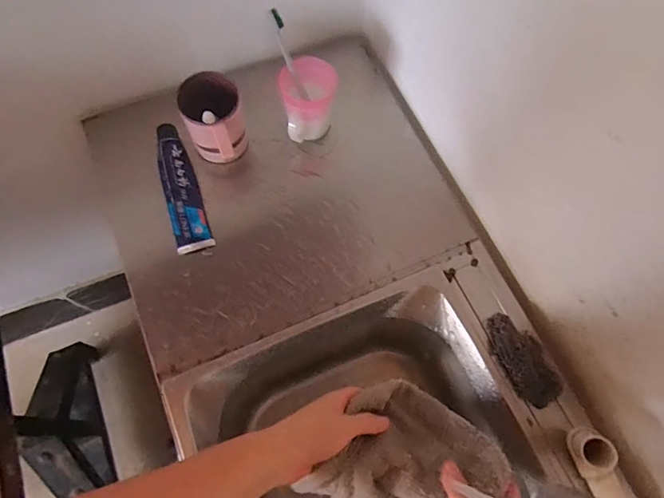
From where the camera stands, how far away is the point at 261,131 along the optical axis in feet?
2.354

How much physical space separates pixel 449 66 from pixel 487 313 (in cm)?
35.3

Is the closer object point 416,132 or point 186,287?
point 186,287

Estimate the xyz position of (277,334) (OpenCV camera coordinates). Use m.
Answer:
(-0.071, 0.112, 0.588)

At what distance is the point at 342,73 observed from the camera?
30.27 inches

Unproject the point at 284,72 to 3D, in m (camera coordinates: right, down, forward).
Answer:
(-0.068, -0.252, 0.641)

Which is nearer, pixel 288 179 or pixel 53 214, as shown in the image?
pixel 288 179

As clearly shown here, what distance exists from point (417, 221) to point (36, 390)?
39.66 inches

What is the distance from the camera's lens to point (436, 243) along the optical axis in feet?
2.147

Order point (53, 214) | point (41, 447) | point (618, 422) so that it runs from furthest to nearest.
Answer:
1. point (53, 214)
2. point (41, 447)
3. point (618, 422)

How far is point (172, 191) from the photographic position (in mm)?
645

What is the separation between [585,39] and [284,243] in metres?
0.426

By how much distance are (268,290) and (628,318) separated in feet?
1.375

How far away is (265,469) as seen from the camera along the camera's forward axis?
0.384 meters

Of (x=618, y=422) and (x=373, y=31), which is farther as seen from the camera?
(x=373, y=31)

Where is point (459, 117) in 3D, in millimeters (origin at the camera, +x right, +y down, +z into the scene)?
(185, -191, 654)

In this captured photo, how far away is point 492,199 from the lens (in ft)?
2.067

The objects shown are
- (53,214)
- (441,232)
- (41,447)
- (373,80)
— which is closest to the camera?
(441,232)

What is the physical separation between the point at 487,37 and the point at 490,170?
169 millimetres

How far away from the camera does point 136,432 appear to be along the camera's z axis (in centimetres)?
133.6

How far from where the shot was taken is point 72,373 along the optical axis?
1.156 metres

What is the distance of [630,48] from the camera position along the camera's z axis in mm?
442

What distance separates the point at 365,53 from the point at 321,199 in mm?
307
